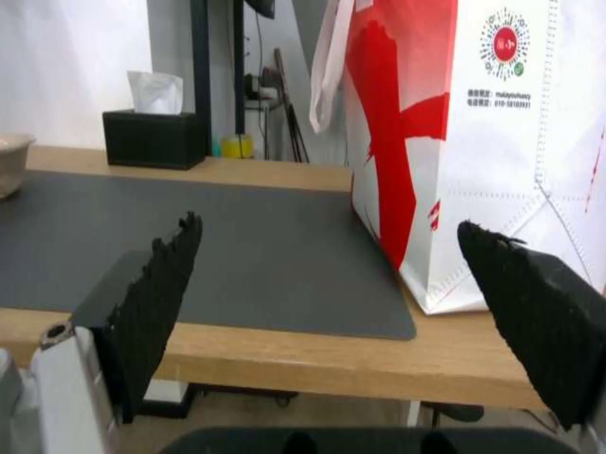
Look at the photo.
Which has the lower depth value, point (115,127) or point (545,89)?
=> point (545,89)
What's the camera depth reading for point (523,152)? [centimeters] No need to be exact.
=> approx. 26 centimeters
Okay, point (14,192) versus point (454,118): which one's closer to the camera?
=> point (454,118)
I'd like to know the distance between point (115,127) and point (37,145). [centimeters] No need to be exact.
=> approx. 36 centimeters
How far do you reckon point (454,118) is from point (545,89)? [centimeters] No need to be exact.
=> approx. 8 centimeters
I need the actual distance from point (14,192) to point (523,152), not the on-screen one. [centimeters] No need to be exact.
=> approx. 76 centimeters
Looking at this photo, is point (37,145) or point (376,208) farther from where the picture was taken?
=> point (37,145)
